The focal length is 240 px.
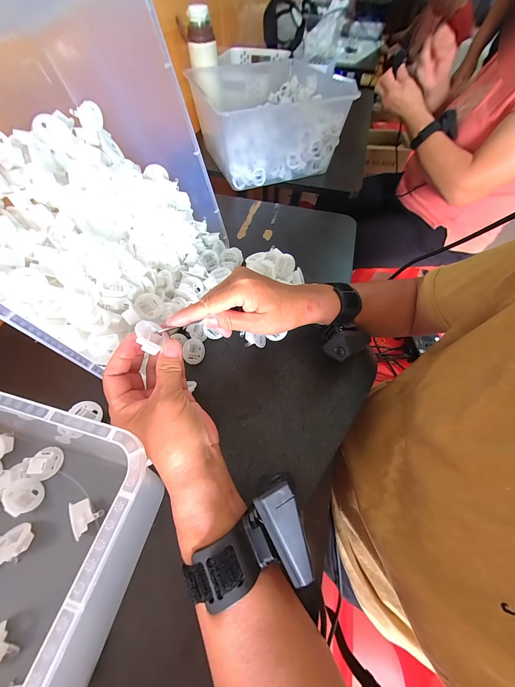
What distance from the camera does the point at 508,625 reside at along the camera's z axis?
0.410ft

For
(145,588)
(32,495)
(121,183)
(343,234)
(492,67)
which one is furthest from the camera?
(492,67)

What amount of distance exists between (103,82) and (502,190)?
3.046 feet

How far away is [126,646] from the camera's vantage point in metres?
0.196

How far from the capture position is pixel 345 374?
12.40 inches

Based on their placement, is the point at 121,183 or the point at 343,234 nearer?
the point at 121,183

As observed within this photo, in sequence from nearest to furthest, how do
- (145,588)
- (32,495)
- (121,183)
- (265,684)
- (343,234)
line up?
(265,684) < (145,588) < (32,495) < (121,183) < (343,234)

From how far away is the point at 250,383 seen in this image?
30.4 cm

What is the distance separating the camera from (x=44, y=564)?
9.09 inches

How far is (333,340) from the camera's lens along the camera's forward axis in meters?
0.276

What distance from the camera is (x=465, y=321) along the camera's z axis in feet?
0.871

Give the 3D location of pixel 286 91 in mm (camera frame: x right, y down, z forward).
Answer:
(76, -656, 620)

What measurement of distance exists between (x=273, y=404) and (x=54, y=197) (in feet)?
1.082

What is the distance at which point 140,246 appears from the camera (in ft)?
1.080

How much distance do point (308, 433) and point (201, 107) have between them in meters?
0.759

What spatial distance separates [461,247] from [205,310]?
3.089 feet

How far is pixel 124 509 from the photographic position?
0.127 m

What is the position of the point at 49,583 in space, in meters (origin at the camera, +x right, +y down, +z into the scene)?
(-0.197, 0.227, 0.226)

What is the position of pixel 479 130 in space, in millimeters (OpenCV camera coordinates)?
(545, -523, 586)

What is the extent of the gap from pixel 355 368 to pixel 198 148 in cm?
35.7

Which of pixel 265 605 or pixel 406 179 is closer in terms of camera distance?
pixel 265 605

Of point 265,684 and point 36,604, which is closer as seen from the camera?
point 265,684

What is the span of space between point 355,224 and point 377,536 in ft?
1.681
